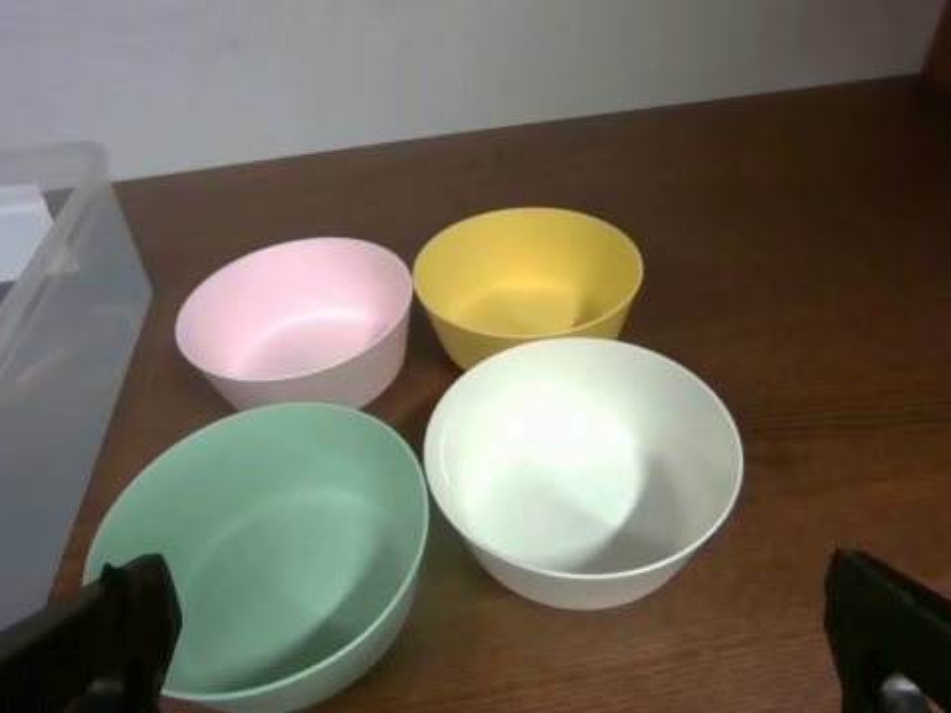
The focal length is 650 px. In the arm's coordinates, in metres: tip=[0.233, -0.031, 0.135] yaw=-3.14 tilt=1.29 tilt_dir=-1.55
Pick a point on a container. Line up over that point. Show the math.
Container: pixel (585, 448)
Spot straight below the gripper: below the image
Error right in the image ≈ 0.035 m
Error up in the image ≈ 0.149 m
Image right, in the arm's axes = (cos(yaw), sin(yaw)) = (cos(-3.14), sin(-3.14)) = (-1.000, -0.002)
Image up, in the arm's axes = (-sin(yaw), cos(yaw)) = (0.002, -1.000)
Move = error right × image right + error up × image up = 0.035 × (-1.000, -0.002) + 0.149 × (0.002, -1.000) = (-0.035, -0.149) m
Goal = tip + move = (0.233, -0.031) + (-0.035, -0.149) = (0.198, -0.180) m
Length of the move = √((-0.035)² + (-0.149)²) = 0.153 m
Already lined up (within 0.02 m)? 0.153 ≥ 0.02, so no
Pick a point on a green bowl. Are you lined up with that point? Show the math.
Green bowl: pixel (278, 506)
Spot straight below the gripper: below the image
Error right in the image ≈ -0.103 m
Error up in the image ≈ 0.121 m
Image right, in the arm's axes = (cos(yaw), sin(yaw)) = (cos(-3.14), sin(-3.14)) = (-1.000, -0.002)
Image up, in the arm's axes = (-sin(yaw), cos(yaw)) = (0.002, -1.000)
Move = error right × image right + error up × image up = -0.103 × (-1.000, -0.002) + 0.121 × (0.002, -1.000) = (0.103, -0.121) m
Goal = tip + move = (0.233, -0.031) + (0.103, -0.121) = (0.336, -0.152) m
Length of the move = √(0.103² + (-0.121)²) = 0.159 m
Lined up (within 0.02 m)? 0.159 ≥ 0.02, so no
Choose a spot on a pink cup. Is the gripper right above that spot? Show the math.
Pink cup: pixel (290, 327)
Spot straight below the gripper: below the image
Error right in the image ≈ -0.128 m
Error up in the image ≈ 0.248 m
Image right, in the arm's axes = (cos(yaw), sin(yaw)) = (cos(-3.14), sin(-3.14)) = (-1.000, -0.002)
Image up, in the arm's axes = (-sin(yaw), cos(yaw)) = (0.002, -1.000)
Move = error right × image right + error up × image up = -0.128 × (-1.000, -0.002) + 0.248 × (0.002, -1.000) = (0.128, -0.248) m
Goal = tip + move = (0.233, -0.031) + (0.128, -0.248) = (0.361, -0.279) m
Length of the move = √(0.128² + (-0.248)²) = 0.279 m
Lined up (within 0.02 m)? 0.279 ≥ 0.02, so no
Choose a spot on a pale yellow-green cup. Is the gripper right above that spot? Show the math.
Pale yellow-green cup: pixel (528, 274)
Spot straight below the gripper: below the image
Error right in the image ≈ 0.014 m
Error up in the image ≈ 0.283 m
Image right, in the arm's axes = (cos(yaw), sin(yaw)) = (cos(-3.14), sin(-3.14)) = (-1.000, -0.002)
Image up, in the arm's axes = (-sin(yaw), cos(yaw)) = (0.002, -1.000)
Move = error right × image right + error up × image up = 0.014 × (-1.000, -0.002) + 0.283 × (0.002, -1.000) = (-0.013, -0.283) m
Goal = tip + move = (0.233, -0.031) + (-0.013, -0.283) = (0.220, -0.314) m
Length of the move = √((-0.013)² + (-0.283)²) = 0.283 m
Lined up (within 0.02 m)? 0.283 ≥ 0.02, so no
